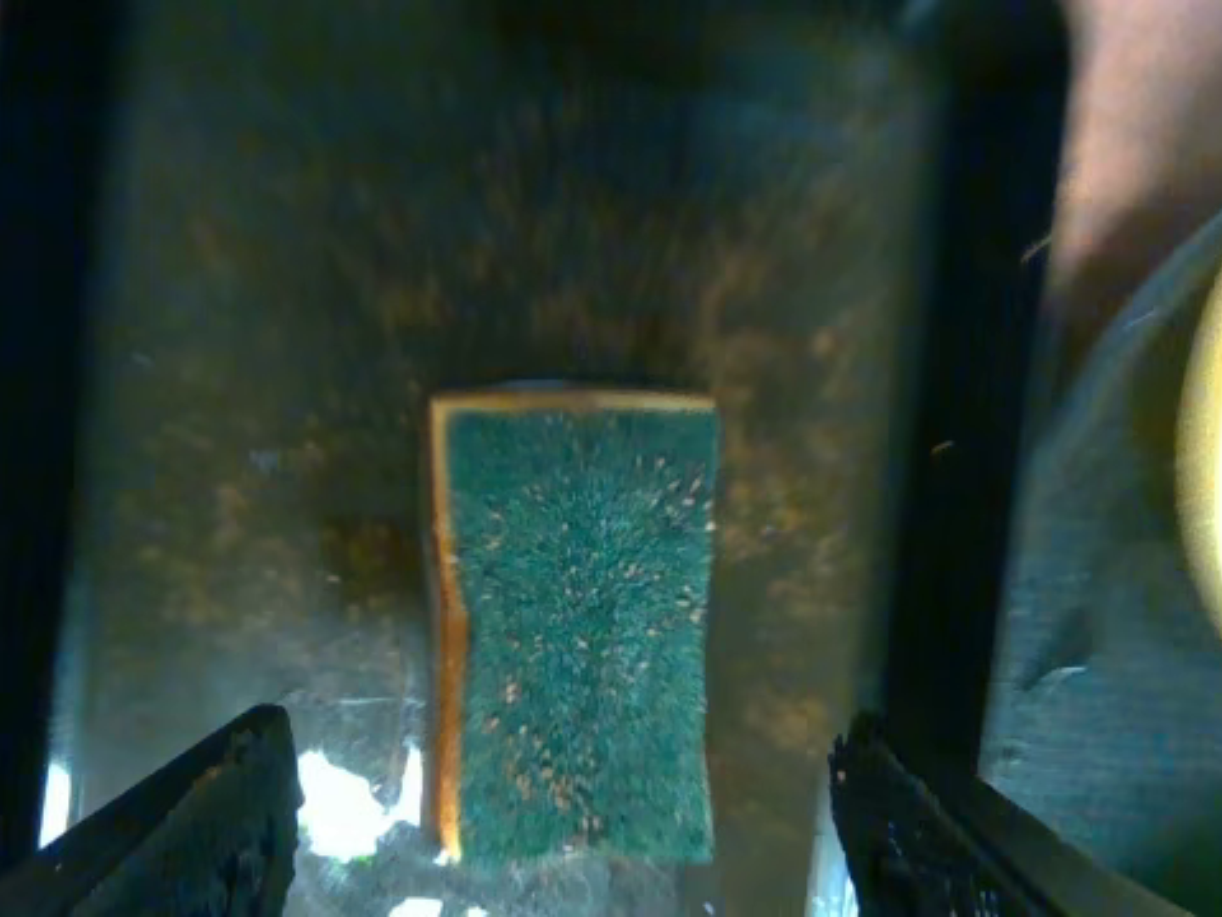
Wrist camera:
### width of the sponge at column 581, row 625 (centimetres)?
5.1 centimetres

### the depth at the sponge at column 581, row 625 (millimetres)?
151 millimetres

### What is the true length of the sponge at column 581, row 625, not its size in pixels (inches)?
3.4 inches

